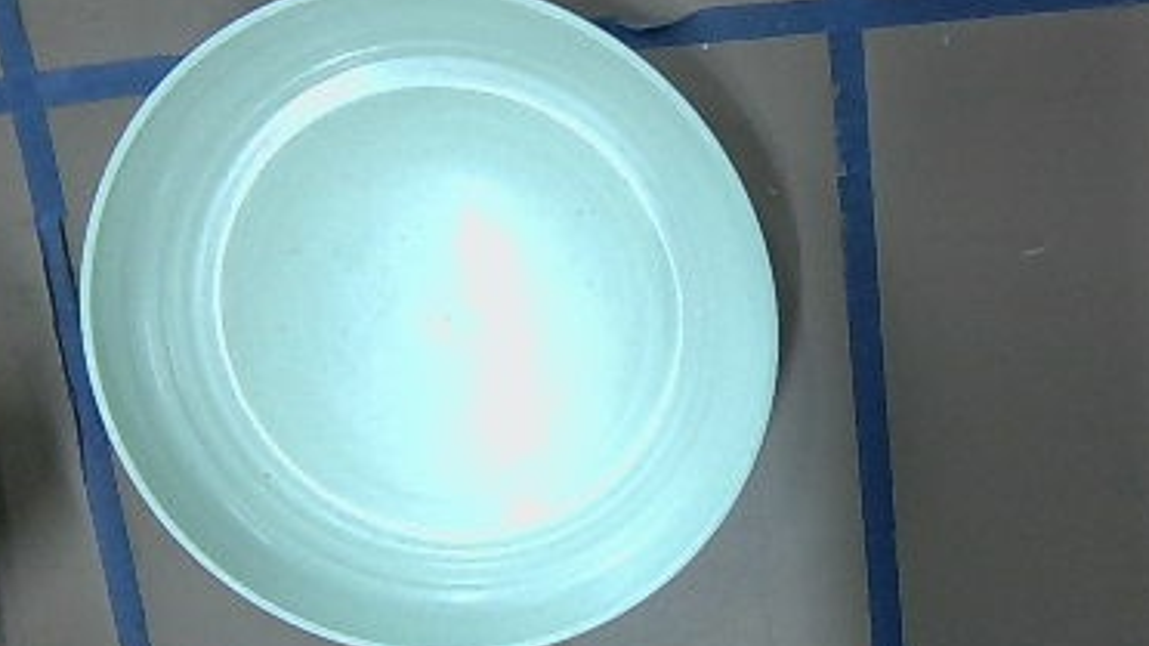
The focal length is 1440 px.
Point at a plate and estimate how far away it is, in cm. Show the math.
Location: (427, 285)
Endpoints: (88, 341), (772, 292)
Size in pixels = sqrt((772 - 88)^2 + (341 - 292)^2) = 686 px
Real size: about 19.4 cm
Depth = focal length * real size / size in pixels = 1440 * 19.4 / 686 = 40.7 cm
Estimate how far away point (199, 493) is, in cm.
42.5
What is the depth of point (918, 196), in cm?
41.9
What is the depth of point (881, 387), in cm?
43.4
